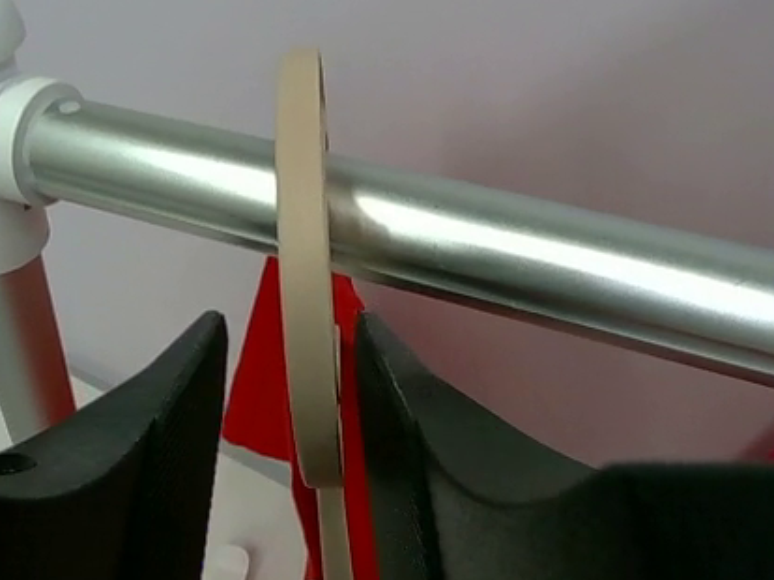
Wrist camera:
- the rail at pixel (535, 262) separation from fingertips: 56mm
